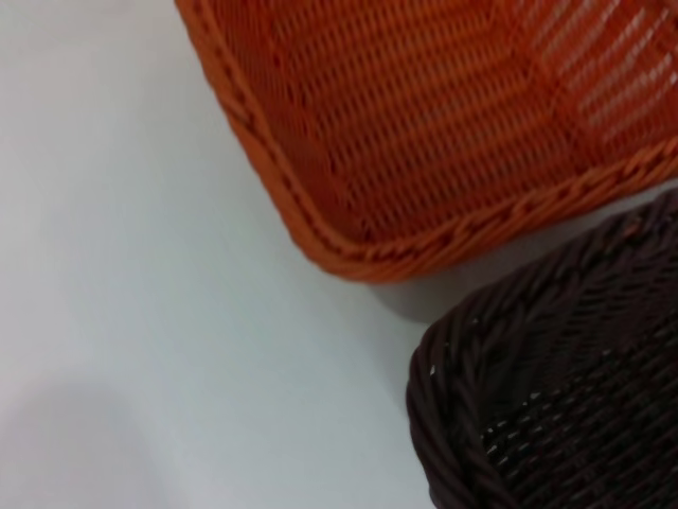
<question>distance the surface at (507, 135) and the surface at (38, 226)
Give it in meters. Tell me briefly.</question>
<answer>The surface at (507, 135) and the surface at (38, 226) are 0.255 meters apart.</answer>
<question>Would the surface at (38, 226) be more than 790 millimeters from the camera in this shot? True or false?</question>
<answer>False</answer>
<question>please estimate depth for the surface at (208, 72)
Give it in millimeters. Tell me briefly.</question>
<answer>The surface at (208, 72) is at a depth of 280 millimeters.</answer>
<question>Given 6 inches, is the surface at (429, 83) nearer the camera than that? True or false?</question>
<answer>False</answer>
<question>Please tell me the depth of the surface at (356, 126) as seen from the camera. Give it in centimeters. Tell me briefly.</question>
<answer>The z-distance from the camera to the surface at (356, 126) is 34.8 centimeters.</answer>
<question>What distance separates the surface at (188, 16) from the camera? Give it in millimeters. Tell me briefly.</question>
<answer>The range from the camera to the surface at (188, 16) is 292 millimeters.</answer>
